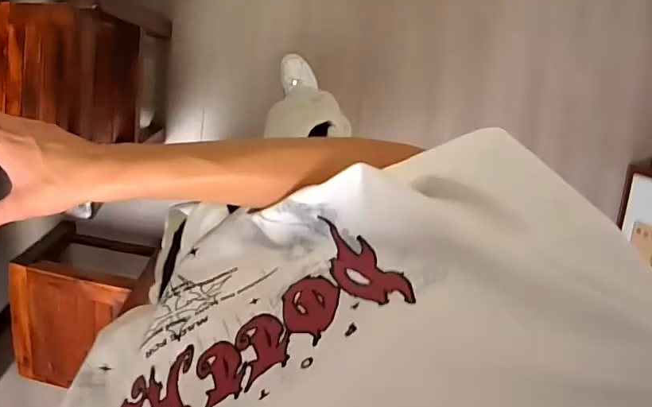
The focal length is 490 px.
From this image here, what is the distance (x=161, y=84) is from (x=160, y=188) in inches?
49.76

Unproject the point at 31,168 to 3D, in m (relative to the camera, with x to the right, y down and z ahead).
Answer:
(-0.232, -0.022, 0.339)

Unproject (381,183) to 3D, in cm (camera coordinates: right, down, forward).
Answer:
(3.6, -1.3, 31.8)

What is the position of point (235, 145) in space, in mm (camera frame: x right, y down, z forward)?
(-68, -43, 363)

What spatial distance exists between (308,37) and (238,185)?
1.25 m

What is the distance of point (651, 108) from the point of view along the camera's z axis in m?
1.78

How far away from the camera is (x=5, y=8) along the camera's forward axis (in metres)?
0.98

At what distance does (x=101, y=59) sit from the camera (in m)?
1.02

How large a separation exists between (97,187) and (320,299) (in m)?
0.20

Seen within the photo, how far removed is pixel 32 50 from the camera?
40.26 inches

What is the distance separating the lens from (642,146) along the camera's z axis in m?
1.83

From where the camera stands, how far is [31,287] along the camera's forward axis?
1197 millimetres

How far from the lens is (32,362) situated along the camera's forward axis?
1275mm

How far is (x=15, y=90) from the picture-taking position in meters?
1.04

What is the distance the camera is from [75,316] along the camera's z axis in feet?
4.08
